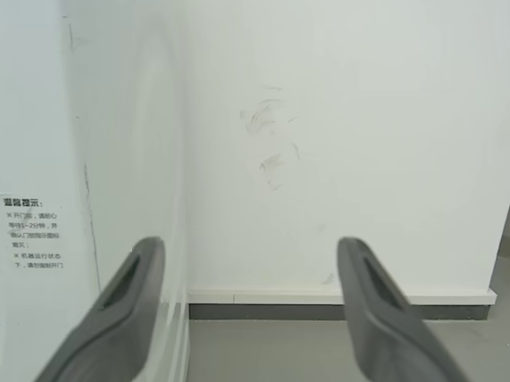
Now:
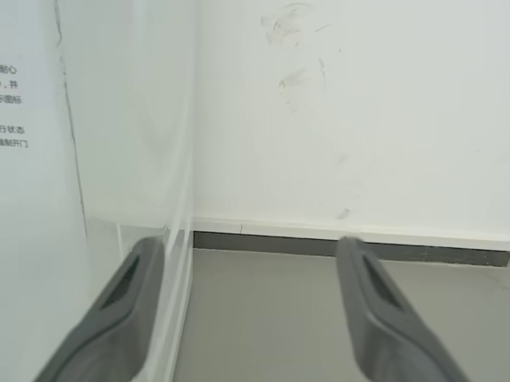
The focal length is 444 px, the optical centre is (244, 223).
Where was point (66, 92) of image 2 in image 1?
[92, 227]
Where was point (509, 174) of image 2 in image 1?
[476, 234]
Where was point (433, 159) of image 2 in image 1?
[405, 225]
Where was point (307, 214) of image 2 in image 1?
[295, 281]
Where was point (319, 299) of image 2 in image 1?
[311, 362]
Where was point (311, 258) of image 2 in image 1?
[301, 322]
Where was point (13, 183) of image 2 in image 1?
[50, 293]
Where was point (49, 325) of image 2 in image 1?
out of view
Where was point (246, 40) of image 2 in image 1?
[228, 133]
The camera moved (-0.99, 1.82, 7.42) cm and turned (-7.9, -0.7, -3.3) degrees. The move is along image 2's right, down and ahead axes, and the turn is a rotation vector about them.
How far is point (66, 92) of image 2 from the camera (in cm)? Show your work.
Same point in image 1: (92, 227)
Lens distortion: small
Corrected for the turn = (92, 227) rotated by (7.9, 0.7, 3.3) degrees = (98, 157)
Disparity in y = 157 - 92 = 65 px
Pixels from centre = 157 - 223 = -66 px
Depth = (focal length · move down - pixels from centre · move ahead) / disparity = (444 · 1.82 - (-66) · 7.42) / 65 = (808.08 - (-489.72)) / 65 = 1297.8 / 65 = 20.0 cm
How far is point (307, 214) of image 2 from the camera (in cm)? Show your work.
Same point in image 1: (295, 281)
Lens distortion: small
Corrected for the turn = (295, 281) rotated by (7.9, 0.7, 3.3) degrees = (298, 222)
Disparity in x = 298 - 307 = -9 px, too small to triangulate
Depth by eye ≈ 93.0 cm
